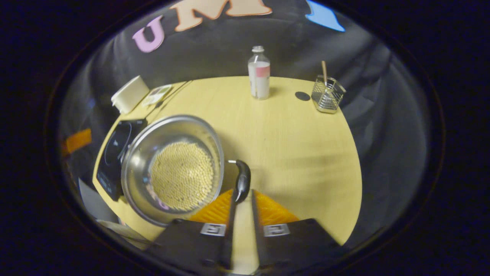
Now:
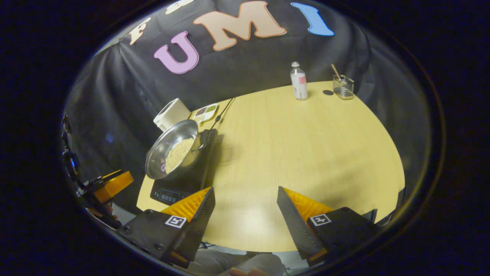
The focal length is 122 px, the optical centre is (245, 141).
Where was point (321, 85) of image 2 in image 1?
[296, 84]
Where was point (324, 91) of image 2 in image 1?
[297, 93]
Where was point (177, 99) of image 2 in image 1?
[137, 78]
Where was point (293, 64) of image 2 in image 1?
[255, 49]
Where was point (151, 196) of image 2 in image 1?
[96, 177]
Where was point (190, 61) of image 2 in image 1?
[156, 41]
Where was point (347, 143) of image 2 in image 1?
[282, 182]
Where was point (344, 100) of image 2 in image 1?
[321, 113]
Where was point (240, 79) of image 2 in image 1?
[200, 61]
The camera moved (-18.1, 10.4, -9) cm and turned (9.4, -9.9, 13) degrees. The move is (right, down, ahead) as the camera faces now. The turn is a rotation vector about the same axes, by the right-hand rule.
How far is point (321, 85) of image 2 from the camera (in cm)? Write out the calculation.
Same point in image 1: (296, 84)
Lens distortion: too large to triangulate
Depth by eye ≈ 53.6 cm
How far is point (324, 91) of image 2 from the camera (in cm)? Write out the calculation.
Same point in image 1: (297, 93)
Lens distortion: too large to triangulate
Depth by eye ≈ 49.6 cm
